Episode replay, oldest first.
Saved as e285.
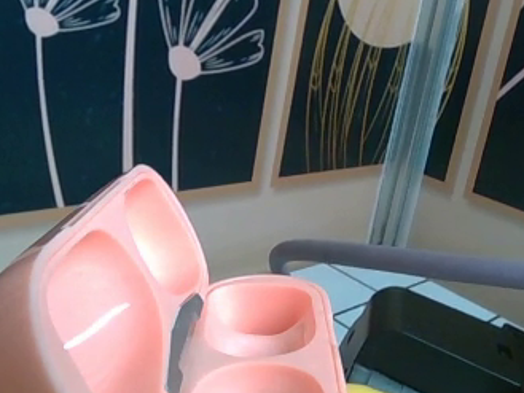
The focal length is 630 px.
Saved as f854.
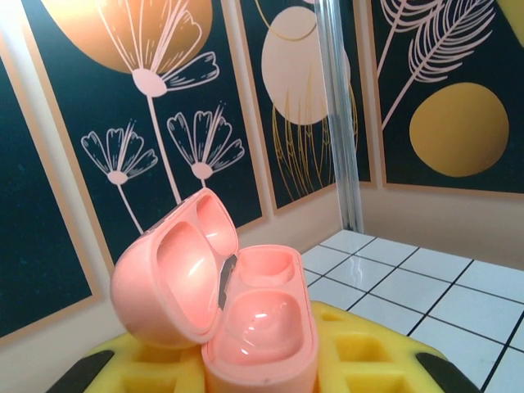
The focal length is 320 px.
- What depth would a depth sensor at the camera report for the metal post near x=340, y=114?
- 78.4 centimeters.
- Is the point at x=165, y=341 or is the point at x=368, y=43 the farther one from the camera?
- The point at x=368, y=43.
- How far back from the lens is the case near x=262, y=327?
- 7.0 centimeters.
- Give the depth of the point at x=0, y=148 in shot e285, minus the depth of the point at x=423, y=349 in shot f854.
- 44.9 centimeters.
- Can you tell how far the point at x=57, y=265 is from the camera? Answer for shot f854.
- 46.6 centimeters.
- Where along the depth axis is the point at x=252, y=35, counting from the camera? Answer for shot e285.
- 65.5 centimeters.
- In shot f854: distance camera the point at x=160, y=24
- 52.0 centimeters.
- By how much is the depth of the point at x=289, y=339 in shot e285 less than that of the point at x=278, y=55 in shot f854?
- 58.5 centimeters.
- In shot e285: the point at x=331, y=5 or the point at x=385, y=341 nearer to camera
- The point at x=385, y=341.
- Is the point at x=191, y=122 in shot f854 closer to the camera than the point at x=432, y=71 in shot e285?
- Yep.
